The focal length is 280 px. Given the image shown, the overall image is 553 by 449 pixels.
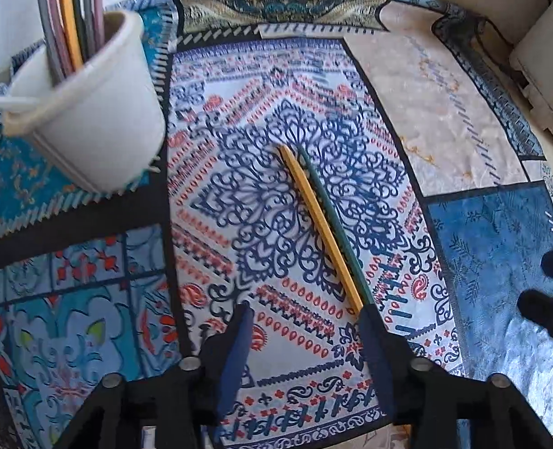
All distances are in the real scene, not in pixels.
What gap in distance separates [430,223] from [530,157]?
0.698 feet

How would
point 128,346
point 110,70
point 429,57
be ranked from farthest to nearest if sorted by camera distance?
point 429,57, point 128,346, point 110,70

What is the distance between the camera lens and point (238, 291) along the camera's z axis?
0.498 ft

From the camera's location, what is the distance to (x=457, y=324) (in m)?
0.150

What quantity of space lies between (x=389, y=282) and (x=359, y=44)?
0.244 m

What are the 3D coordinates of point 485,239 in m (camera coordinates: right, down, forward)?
(0.165, 0.010, 0.173)

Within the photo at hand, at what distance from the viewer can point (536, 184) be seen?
20.3 centimetres

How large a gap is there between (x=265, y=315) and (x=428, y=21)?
42.3cm

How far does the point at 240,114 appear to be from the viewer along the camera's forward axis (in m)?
0.192

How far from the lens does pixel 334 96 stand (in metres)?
0.207

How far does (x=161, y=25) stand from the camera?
236mm

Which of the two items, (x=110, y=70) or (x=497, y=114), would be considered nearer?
(x=110, y=70)

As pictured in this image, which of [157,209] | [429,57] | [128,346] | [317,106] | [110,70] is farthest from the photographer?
[429,57]

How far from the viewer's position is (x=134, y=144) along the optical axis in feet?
0.492

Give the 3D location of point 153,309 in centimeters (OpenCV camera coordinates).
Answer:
(-7.3, 4.8, 14.5)

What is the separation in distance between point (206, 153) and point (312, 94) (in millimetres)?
99

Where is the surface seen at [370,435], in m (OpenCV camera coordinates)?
(0.054, 0.129, 0.124)

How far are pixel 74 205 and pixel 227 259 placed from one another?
125mm

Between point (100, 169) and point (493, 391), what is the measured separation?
20.8cm

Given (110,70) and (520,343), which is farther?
(520,343)

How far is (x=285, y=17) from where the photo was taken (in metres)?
0.248

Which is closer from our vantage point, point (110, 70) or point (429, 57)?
point (110, 70)

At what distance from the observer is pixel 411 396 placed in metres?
0.057
